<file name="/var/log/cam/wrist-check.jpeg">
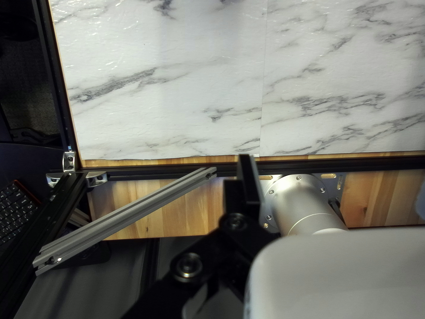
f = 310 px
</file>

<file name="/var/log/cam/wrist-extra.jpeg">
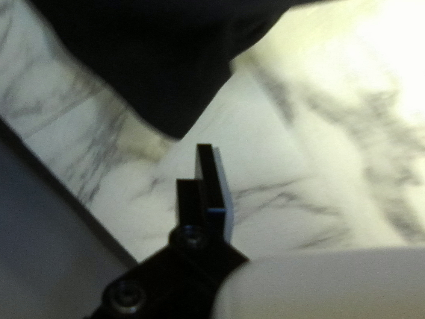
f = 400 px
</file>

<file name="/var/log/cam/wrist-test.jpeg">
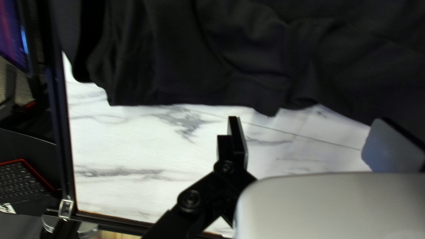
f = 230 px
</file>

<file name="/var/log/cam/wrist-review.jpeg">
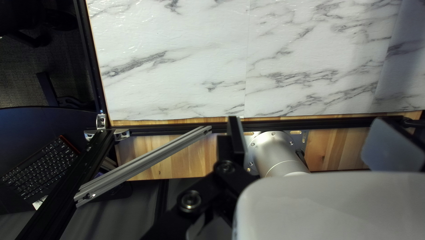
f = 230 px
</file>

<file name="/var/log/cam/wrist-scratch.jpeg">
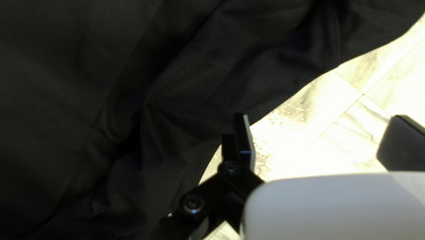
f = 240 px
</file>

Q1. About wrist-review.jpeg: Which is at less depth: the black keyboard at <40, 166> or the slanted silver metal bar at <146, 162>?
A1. the slanted silver metal bar

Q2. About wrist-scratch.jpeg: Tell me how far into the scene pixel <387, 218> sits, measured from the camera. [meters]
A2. 0.068 m

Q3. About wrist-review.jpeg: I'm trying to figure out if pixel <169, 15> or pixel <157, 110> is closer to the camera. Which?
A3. pixel <169, 15>

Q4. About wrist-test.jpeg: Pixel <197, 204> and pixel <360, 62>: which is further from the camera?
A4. pixel <360, 62>

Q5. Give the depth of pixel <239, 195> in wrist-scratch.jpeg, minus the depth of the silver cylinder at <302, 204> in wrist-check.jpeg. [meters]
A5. -0.387 m

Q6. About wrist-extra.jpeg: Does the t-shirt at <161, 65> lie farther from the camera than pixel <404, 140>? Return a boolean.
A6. false

